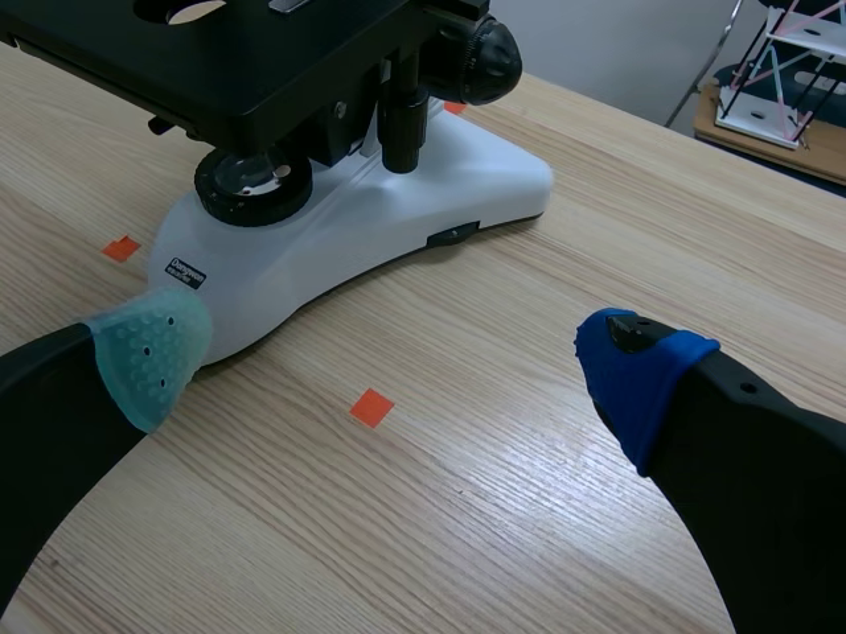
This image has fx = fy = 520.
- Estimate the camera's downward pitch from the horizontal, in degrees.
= 56
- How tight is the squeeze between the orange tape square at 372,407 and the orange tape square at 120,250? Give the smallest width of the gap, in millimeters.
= 195
